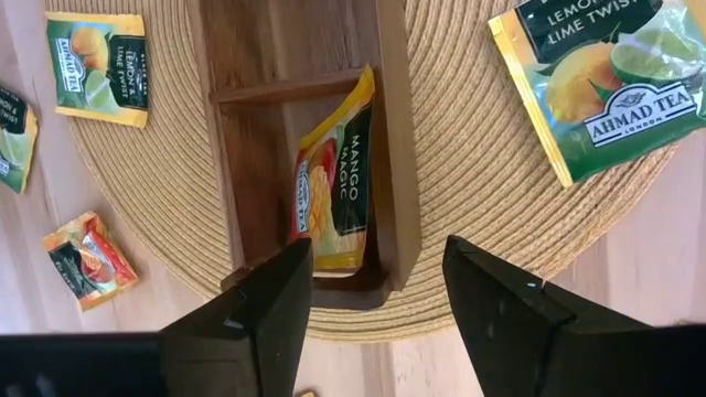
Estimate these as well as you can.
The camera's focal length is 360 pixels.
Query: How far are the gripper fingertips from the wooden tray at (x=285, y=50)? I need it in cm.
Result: 12.2
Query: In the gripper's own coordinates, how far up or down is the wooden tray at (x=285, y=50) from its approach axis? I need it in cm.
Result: up: 6.1
